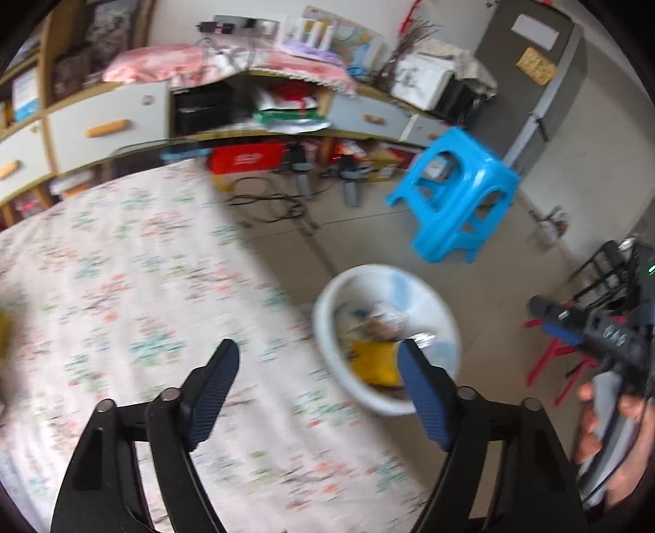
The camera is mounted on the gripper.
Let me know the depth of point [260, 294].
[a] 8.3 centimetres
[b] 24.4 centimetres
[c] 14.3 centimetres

b

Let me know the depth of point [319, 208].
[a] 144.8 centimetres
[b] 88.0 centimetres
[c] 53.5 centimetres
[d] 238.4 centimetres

b

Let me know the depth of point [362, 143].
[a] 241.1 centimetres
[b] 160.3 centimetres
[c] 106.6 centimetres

c

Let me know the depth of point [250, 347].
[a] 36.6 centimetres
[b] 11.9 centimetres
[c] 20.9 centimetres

c

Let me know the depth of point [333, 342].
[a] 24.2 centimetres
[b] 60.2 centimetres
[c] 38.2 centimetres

a

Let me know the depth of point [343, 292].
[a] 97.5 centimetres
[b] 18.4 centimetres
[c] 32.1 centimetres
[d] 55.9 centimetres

c

